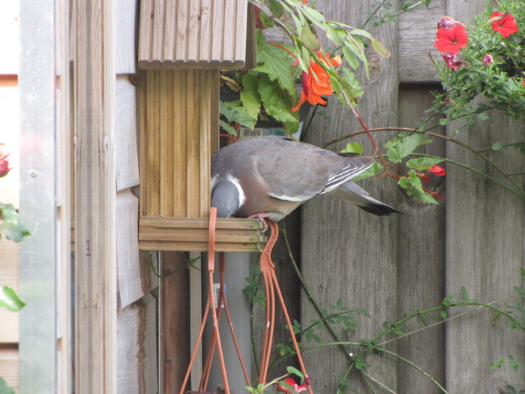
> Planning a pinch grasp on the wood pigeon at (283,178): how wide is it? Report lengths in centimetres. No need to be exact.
Roughly 15 centimetres
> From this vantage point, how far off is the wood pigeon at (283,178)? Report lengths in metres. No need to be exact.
Roughly 1.66 metres
